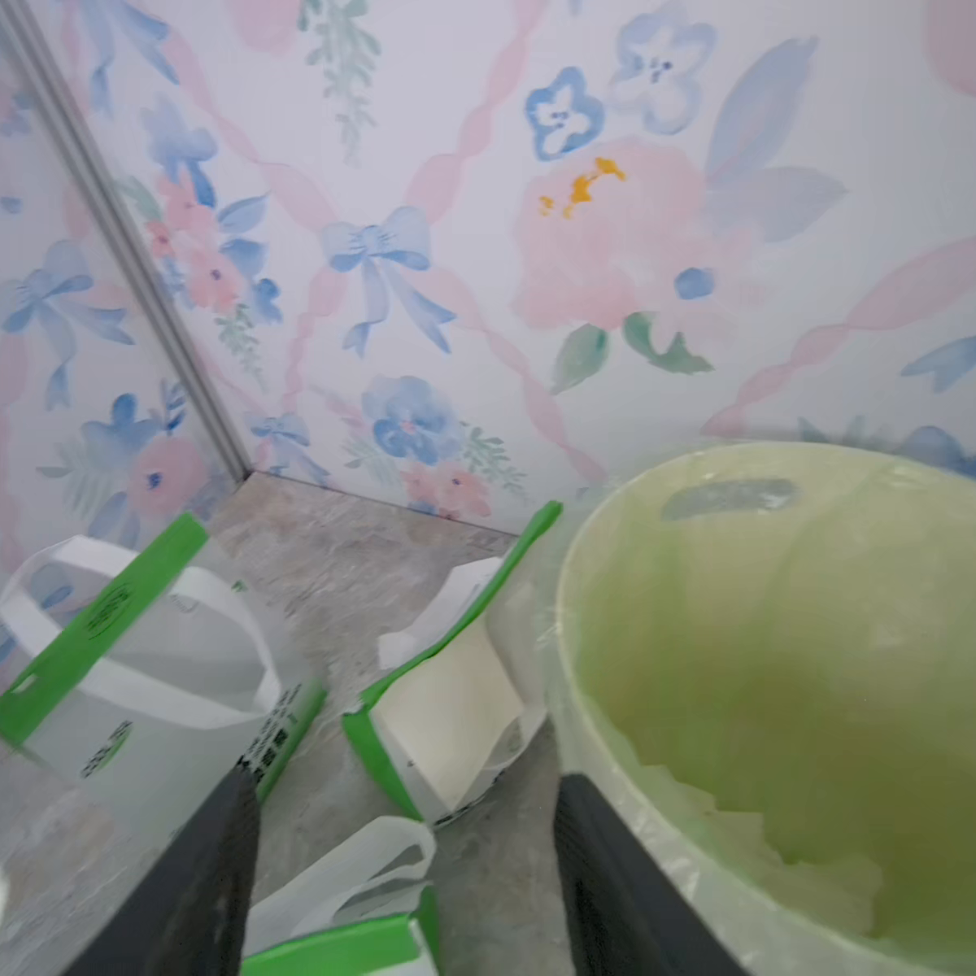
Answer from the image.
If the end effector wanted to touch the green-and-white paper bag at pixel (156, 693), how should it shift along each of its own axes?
Measured from the fingertips in the gripper's frame, the green-and-white paper bag at pixel (156, 693) lies 0.205 m to the left, 0.234 m down and 0.249 m forward.
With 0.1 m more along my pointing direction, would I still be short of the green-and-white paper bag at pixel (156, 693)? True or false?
true
